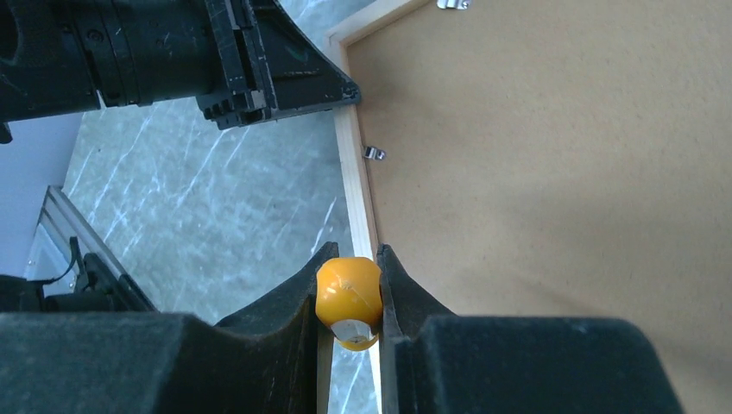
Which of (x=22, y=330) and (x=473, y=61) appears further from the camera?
(x=473, y=61)

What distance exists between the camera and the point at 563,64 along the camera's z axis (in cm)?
21.0

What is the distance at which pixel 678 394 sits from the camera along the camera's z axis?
0.170m

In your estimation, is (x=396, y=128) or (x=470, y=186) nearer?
(x=470, y=186)

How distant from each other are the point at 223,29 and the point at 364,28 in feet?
0.384

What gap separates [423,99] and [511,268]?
12.3 cm

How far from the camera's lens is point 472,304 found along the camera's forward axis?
0.224 metres

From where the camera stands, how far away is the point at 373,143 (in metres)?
0.270

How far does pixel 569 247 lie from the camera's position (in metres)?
0.199

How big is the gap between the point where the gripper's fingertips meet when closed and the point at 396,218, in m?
0.109

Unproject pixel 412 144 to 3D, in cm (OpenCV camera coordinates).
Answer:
(2.7, -4.1, 25.4)

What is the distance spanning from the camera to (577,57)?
20.6 centimetres

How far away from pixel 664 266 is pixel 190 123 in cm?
43.1

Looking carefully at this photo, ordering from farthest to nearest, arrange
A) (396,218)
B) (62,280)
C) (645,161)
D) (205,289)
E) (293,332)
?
(62,280) > (205,289) > (396,218) > (645,161) > (293,332)

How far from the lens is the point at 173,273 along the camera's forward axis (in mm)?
408

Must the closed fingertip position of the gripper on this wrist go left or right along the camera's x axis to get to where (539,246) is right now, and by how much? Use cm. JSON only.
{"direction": "right", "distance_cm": 9.8}

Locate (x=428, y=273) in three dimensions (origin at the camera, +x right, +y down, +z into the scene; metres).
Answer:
(0.036, 0.044, 0.241)

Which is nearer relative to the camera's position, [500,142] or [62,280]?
[500,142]

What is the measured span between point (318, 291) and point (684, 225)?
180 mm

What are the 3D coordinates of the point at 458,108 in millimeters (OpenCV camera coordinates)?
(55, -62, 238)

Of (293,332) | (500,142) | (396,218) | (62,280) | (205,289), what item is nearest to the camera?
(293,332)

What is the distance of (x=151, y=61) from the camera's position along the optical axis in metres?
0.185

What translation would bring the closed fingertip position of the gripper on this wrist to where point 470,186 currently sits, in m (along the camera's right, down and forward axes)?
(0.065, -0.030, 0.081)

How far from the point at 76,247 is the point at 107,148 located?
14.0cm

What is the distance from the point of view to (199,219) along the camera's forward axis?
1.279ft

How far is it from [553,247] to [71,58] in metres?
0.253

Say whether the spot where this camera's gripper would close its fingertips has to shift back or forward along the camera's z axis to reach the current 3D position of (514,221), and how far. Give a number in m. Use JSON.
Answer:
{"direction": "forward", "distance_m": 0.066}
